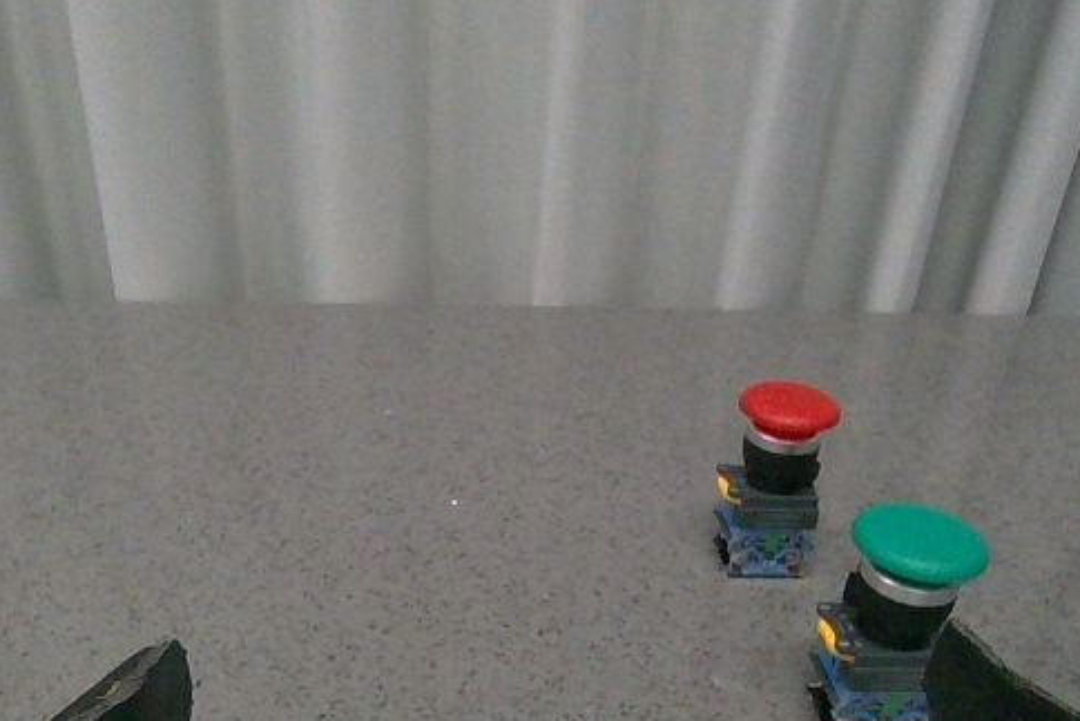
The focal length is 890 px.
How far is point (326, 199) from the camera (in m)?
0.64
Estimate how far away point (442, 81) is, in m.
0.63
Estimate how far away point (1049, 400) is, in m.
0.54
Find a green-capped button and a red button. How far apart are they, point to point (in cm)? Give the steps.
Green-capped button: pixel (920, 545), depth ≈ 26.5 cm
Red button: pixel (791, 411), depth ≈ 34.2 cm
Offset in the image plane ≈ 4.7 cm
Depth offset = 34.2 − 26.5 = 7.7 cm
Straight-line distance = √(offset in the image plane² + depth offset²) = √(4.7² + 7.7²) = 9.0 cm
